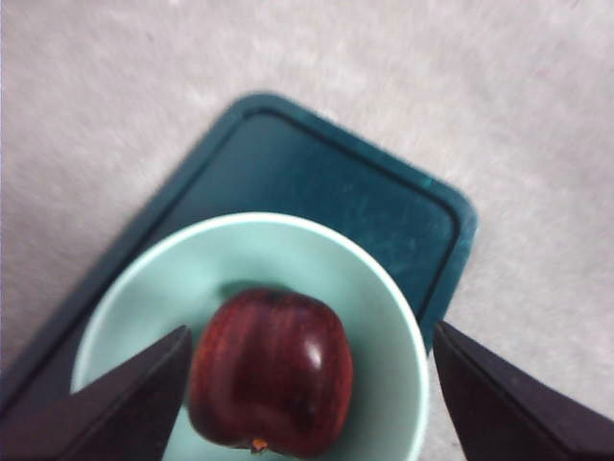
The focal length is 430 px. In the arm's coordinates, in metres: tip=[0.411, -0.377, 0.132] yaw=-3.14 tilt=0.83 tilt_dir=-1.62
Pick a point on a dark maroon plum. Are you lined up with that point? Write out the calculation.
Dark maroon plum: pixel (271, 372)
Going straight down, the gripper lands at: (310, 364)
Error right in the picture: about -0.015 m
Error up in the picture: about -0.002 m
Picture right, in the arm's axes = (cos(yaw), sin(yaw)) = (cos(-3.14), sin(-3.14)) = (-1.000, -0.002)
Picture up, in the arm's axes = (-sin(yaw), cos(yaw)) = (0.002, -1.000)
Move = error right * picture right + error up * picture up = -0.015 * (-1.000, -0.002) + (-0.002) * (0.002, -1.000) = (0.015, 0.002) m
New position = tip + move = (0.411, -0.377) + (0.015, 0.002) = (0.426, -0.375) m
Length of the move = sqrt(0.015^2 + 0.002^2) = 0.015 m
Lined up (within 0.02 m)? 0.015 < 0.02, so yes
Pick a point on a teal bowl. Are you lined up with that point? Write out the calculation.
Teal bowl: pixel (384, 317)
Going straight down, the gripper lands at: (310, 364)
Error right in the picture: about 0.031 m
Error up in the picture: about 0.022 m
Picture right, in the arm's axes = (cos(yaw), sin(yaw)) = (cos(-3.14), sin(-3.14)) = (-1.000, -0.002)
Picture up, in the arm's axes = (-sin(yaw), cos(yaw)) = (0.002, -1.000)
Move = error right * picture right + error up * picture up = 0.031 * (-1.000, -0.002) + 0.022 * (0.002, -1.000) = (-0.031, -0.022) m
New position = tip + move = (0.411, -0.377) + (-0.031, -0.022) = (0.380, -0.399) m
Length of the move = sqrt((-0.031)^2 + (-0.022)^2) = 0.038 m
Lined up (within 0.02 m)? 0.038 >= 0.02, so no
